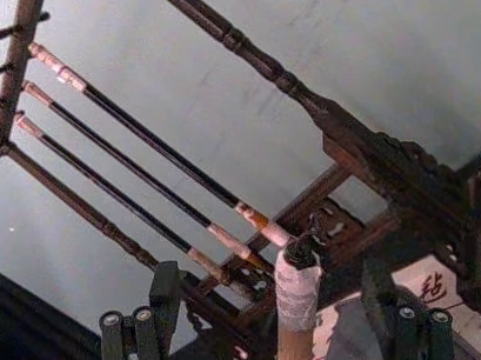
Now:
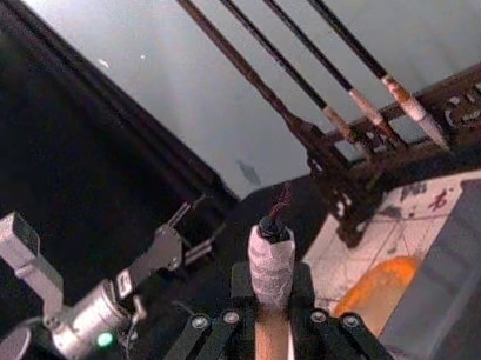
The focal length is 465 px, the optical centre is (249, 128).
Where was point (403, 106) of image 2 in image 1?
[265, 232]
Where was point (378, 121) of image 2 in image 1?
[246, 255]
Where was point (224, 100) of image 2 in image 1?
[107, 261]
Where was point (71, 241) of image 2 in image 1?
out of view
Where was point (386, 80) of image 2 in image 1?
[239, 208]
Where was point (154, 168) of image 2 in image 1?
[39, 359]
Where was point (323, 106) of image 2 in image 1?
[188, 249]
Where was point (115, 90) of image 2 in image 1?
out of view
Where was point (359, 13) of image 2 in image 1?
[217, 145]
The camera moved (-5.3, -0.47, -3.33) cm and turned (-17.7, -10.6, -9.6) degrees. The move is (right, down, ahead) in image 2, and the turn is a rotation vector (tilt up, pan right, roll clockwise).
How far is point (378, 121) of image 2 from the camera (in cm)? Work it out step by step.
Same point in image 1: (246, 255)
Lens distortion: small
With the camera's turn undone = (246, 255) rotated by (17.7, 10.6, 9.6) degrees = (323, 114)
Parallax in x = 323 - 378 = -55 px
Pixels from centre = 323 - 249 = 74 px
Depth = (focal length × move right - pixels from centre × move ahead) / parallax = (465 × (-5.3) - 74 × (-3.33)) / (-55) = (-2464.5 - (-246.42)) / (-55) = -2218.08 / (-55) = 40.3 cm
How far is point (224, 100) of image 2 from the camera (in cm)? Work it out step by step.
Same point in image 1: (107, 261)
Lens distortion: small
With the camera's turn undone = (107, 261) rotated by (17.7, 10.6, 9.6) degrees = (193, 95)
Parallax in x = 193 - 224 = -31 px
Pixels from centre = 193 - 249 = -56 px
Depth = (focal length × move right - pixels from centre × move ahead) / parallax = (465 × (-5.3) - (-56) × (-3.33)) / (-31) = (-2464.5 - 186.48) / (-31) = -2650.98 / (-31) = 85.5 cm
